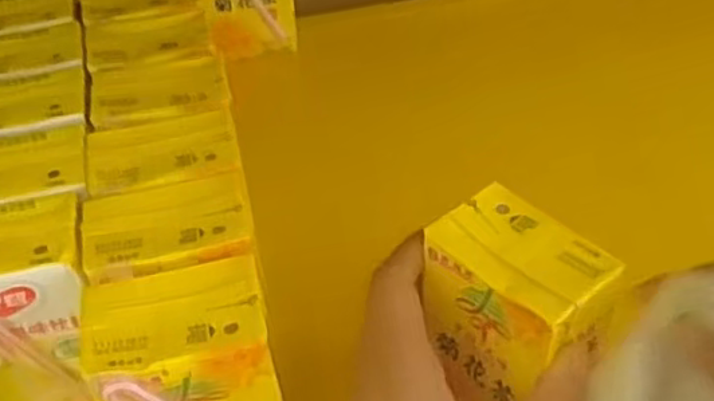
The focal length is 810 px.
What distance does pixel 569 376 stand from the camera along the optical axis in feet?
0.941

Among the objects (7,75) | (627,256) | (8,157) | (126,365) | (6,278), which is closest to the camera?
(126,365)

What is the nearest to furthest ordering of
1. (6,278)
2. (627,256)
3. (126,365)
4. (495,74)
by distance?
1. (126,365)
2. (6,278)
3. (627,256)
4. (495,74)

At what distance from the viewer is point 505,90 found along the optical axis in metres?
0.633

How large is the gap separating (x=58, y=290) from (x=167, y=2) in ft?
0.634

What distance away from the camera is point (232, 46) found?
1.838 ft

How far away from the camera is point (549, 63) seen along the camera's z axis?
625 mm

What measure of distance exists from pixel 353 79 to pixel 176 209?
348 mm

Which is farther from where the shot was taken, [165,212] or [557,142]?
[557,142]

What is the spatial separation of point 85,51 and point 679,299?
11.80 inches

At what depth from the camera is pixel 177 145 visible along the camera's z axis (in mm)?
352

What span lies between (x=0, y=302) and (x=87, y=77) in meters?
0.128

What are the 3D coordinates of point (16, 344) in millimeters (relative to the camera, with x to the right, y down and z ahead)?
(-137, 58, 327)

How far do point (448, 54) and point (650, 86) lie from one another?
0.504 feet

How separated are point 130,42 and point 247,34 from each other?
0.513ft

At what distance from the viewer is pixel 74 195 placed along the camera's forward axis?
33.2 cm

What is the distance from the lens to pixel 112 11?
0.434m

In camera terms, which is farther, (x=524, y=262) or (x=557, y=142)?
(x=557, y=142)

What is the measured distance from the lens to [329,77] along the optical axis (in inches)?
25.47

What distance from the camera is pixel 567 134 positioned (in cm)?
61.3

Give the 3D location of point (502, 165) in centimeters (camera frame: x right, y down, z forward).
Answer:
(11.1, -2.7, 62.3)

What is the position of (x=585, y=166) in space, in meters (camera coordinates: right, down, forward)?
(0.169, -0.025, 0.604)

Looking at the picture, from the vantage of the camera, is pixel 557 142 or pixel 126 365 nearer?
pixel 126 365
